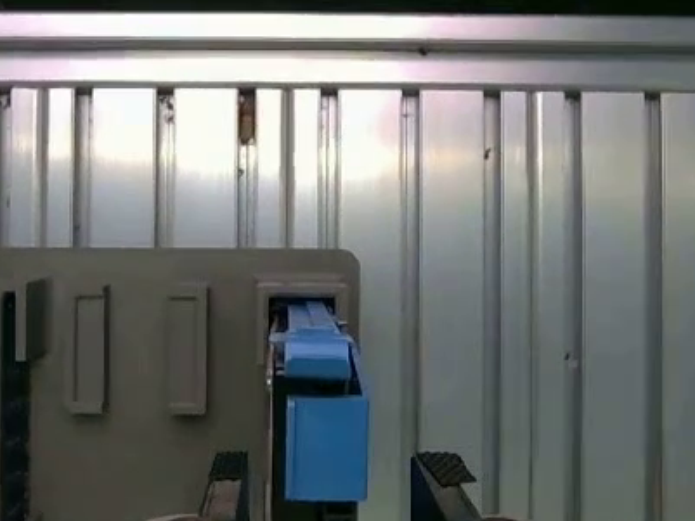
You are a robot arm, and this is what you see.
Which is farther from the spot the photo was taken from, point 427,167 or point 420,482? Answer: point 427,167
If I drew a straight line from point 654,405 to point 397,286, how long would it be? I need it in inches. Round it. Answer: 5 in
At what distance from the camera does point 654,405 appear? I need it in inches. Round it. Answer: 14 in
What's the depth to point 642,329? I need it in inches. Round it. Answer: 14 in
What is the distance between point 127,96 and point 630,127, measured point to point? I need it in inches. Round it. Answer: 10 in
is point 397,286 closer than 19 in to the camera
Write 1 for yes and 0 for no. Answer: 1
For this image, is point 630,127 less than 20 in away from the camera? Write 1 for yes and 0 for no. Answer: 1
